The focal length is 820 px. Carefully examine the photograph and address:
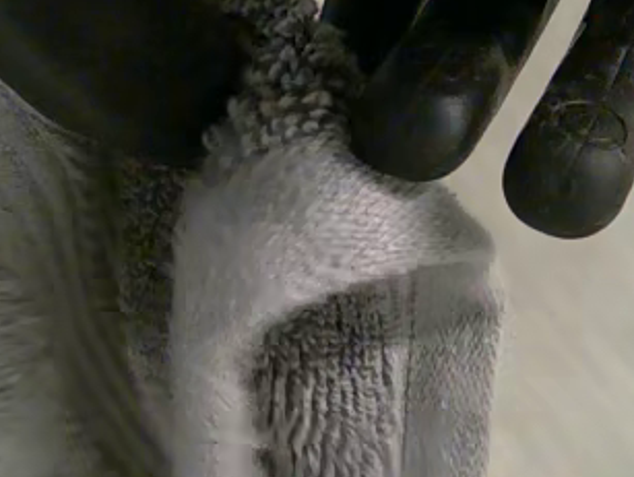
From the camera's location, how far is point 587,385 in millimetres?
566

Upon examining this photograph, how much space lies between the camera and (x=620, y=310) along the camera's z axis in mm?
567

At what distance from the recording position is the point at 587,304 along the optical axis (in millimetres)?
574

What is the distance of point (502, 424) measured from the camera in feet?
1.904

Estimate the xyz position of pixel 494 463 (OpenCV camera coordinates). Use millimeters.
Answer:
(126, 160, 579)

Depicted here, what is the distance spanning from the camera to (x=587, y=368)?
0.568 metres

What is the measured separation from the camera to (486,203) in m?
0.609

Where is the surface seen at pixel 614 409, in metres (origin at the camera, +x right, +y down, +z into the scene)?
(0.204, 0.118, 0.558)

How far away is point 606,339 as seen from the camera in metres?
0.567

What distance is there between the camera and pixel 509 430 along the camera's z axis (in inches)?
22.79

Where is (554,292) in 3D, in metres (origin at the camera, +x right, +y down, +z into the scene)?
(0.170, 0.038, 0.583)

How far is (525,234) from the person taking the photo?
1.956ft
